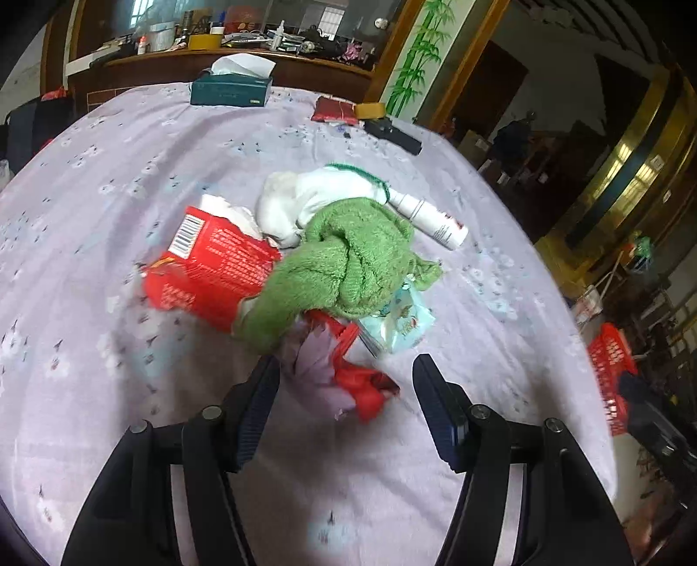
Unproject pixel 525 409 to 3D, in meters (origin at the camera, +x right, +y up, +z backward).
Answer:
(0.155, -0.104, -0.178)

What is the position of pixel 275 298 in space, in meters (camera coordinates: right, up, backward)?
(-0.035, -0.004, -0.128)

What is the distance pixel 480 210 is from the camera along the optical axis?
37.9 centimetres

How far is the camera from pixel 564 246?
148.3 cm

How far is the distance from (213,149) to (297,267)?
0.239m

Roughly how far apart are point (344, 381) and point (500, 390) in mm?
143

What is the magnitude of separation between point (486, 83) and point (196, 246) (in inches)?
197.07

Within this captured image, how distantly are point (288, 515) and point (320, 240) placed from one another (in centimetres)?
15.0

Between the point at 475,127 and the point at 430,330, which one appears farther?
the point at 475,127

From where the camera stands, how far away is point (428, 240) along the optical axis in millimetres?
273

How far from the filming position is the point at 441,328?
0.204 metres

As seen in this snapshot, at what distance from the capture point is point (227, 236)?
0.544 ft

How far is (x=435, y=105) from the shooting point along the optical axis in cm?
76.0

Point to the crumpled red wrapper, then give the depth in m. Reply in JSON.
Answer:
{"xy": [366, 388], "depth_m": 0.129}

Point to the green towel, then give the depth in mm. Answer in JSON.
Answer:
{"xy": [349, 257], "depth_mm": 133}

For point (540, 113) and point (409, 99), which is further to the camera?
point (540, 113)

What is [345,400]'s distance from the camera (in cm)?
12.5

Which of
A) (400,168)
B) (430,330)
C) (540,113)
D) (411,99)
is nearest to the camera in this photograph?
(430,330)

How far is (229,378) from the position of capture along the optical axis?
13.4 centimetres
